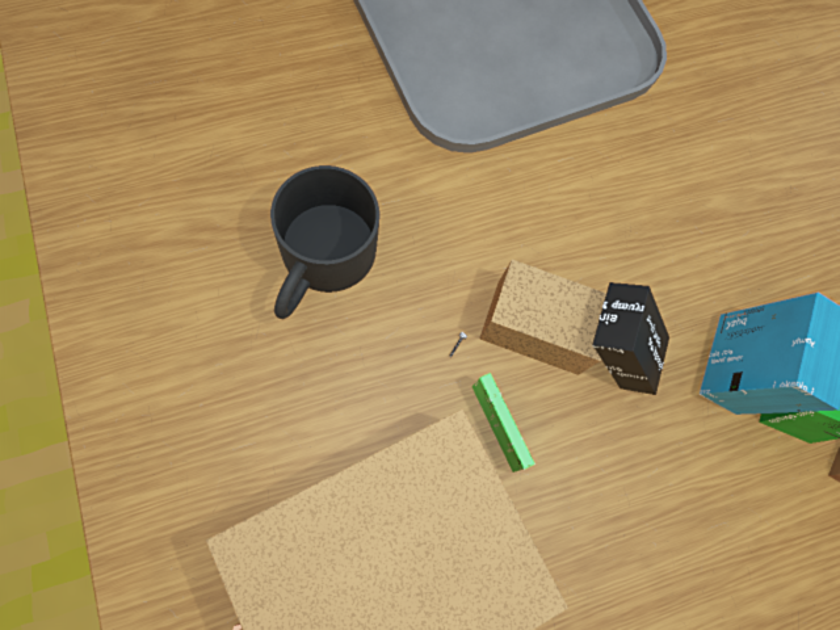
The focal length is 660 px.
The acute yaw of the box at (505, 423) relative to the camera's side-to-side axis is 65 deg.
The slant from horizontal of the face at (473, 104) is 0 deg.
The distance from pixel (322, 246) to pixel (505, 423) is 215 millimetres.
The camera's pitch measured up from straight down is 18 deg.
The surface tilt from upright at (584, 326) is 90 deg.
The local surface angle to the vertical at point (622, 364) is 0 deg.
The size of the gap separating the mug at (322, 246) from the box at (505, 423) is 129 millimetres.
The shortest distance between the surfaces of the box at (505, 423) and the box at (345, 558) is 26 millimetres.
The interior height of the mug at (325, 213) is 62 millimetres.
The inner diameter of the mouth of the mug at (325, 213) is 77 millimetres.
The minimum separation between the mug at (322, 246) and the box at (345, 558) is 126 millimetres.
